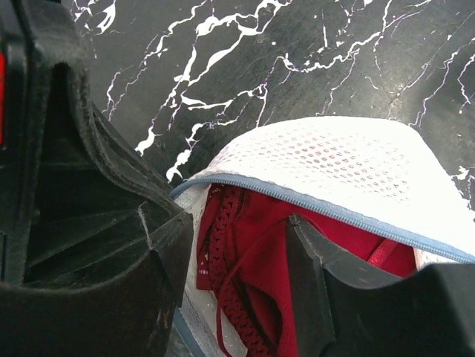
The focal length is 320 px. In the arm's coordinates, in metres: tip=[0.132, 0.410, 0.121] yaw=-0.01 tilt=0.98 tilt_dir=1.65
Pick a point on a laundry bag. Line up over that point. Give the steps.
Laundry bag: pixel (348, 171)
Spot straight below the gripper: (241, 219)
Gap right in the image ~ 0.051 m
Gap up in the image ~ 0.021 m
Image right, in the arm's axes = (cos(yaw), sin(yaw)) = (cos(-0.01), sin(-0.01)) = (1.000, -0.010)
Image up, in the arm's axes = (-sin(yaw), cos(yaw)) = (0.010, 1.000)
Move = gap right * image right + gap up * image up = 0.051 * (1.000, -0.010) + 0.021 * (0.010, 1.000) = (0.051, 0.020) m
Goal = tip + move = (0.132, 0.410) + (0.051, 0.020) = (0.183, 0.430) m
Length of the move = sqrt(0.051**2 + 0.020**2) = 0.055 m
Lined up to begin with (within 0.02 m)? 0.055 >= 0.02, so no
